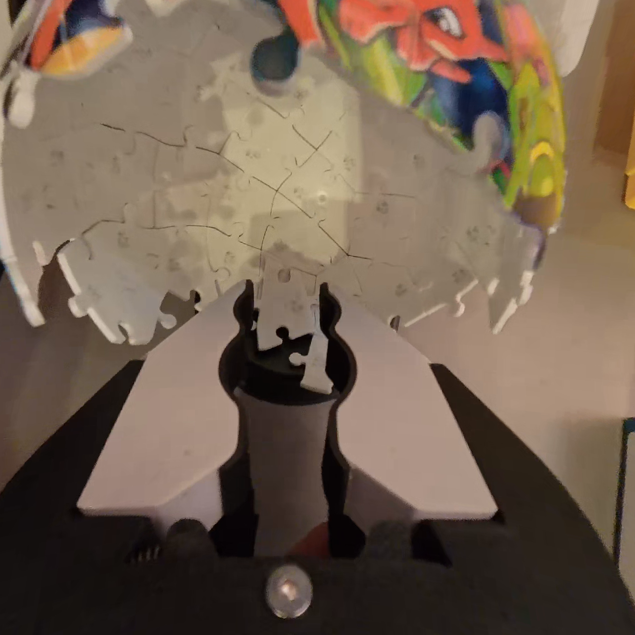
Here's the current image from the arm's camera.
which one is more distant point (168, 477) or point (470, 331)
point (470, 331)

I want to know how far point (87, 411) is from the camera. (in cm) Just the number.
7.6

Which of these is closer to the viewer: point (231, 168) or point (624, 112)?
point (231, 168)

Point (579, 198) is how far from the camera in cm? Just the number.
19.7

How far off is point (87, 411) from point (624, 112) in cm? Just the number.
27.1

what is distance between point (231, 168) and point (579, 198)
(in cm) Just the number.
16.7

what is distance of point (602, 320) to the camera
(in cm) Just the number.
18.2

